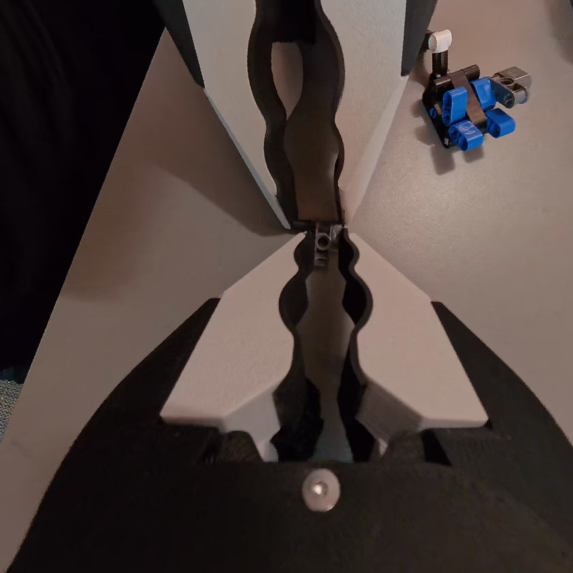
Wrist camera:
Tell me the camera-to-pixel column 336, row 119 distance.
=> Roughly 10.7cm
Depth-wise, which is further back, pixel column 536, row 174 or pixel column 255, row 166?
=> Pixel column 536, row 174
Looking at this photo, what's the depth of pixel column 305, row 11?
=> Roughly 14.3cm
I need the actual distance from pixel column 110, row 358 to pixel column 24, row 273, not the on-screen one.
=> Roughly 10.4cm
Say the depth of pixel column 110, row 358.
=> Roughly 15.8cm
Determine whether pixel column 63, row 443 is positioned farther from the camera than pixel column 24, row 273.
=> No
